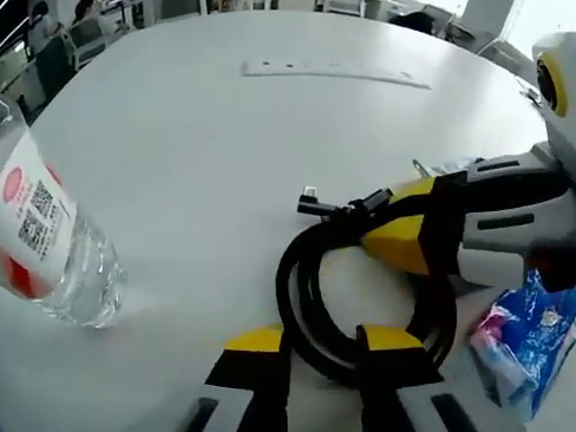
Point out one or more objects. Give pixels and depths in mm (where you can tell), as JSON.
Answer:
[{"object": "black cable", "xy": [315, 308]}, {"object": "water bottle", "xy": [27, 226]}, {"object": "white table", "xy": [209, 143], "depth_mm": 206}, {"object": "blue packet", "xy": [528, 327]}]

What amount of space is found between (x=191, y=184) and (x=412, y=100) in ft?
0.95

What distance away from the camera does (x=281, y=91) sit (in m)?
0.26

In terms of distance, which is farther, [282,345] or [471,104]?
[471,104]

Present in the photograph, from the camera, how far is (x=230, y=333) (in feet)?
0.40

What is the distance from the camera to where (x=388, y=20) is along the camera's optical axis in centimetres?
199.3

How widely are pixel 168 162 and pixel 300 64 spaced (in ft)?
0.79

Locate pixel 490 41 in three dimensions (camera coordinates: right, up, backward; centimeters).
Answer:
(120.4, 111.4, -86.9)

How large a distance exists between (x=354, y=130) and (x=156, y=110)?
0.22 meters

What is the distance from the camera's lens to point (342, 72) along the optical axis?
0.31 meters

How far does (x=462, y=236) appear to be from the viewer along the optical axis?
3.46 inches

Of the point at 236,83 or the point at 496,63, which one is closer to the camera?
the point at 236,83

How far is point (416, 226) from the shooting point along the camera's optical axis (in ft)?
0.36

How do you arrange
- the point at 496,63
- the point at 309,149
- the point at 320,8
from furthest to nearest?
the point at 320,8, the point at 496,63, the point at 309,149

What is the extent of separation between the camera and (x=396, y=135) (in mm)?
229

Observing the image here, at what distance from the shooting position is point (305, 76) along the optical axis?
0.29 m

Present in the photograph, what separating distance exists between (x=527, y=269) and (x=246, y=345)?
0.12 m

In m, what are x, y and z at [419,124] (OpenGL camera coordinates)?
(0.150, 0.108, -0.247)
